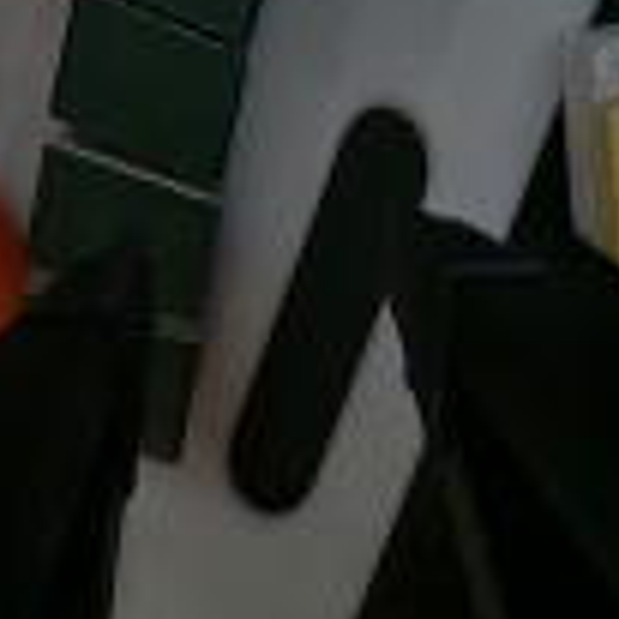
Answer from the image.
Comparing the spot at (x=303, y=45) and the spot at (x=105, y=171), the more distant object is the spot at (x=303, y=45).
Relative to the camera, the spot at (x=213, y=405) sits at a depth of 10 in.
Looking at the spot at (x=291, y=93) and the spot at (x=129, y=123), what sits nearer the lens is the spot at (x=129, y=123).
In camera coordinates, the spot at (x=327, y=267) has a depth of 9 in.
Along the camera's viewing axis, the spot at (x=273, y=471) is 10 in out.
The spot at (x=291, y=93) lies at a distance from the spot at (x=273, y=471) of about 3 in.
